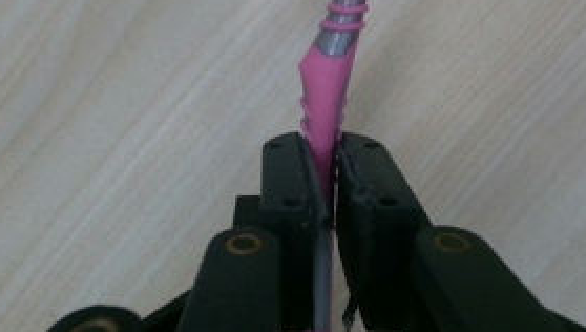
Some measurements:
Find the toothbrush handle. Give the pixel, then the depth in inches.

column 322, row 91, 3.7 inches

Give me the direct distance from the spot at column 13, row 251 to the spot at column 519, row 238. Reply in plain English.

Around 6.2 inches, point to point.

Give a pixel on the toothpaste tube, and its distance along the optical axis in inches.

I can't tell, because I don't see any toothpaste tube.

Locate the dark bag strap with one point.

I can't find the dark bag strap in this picture.

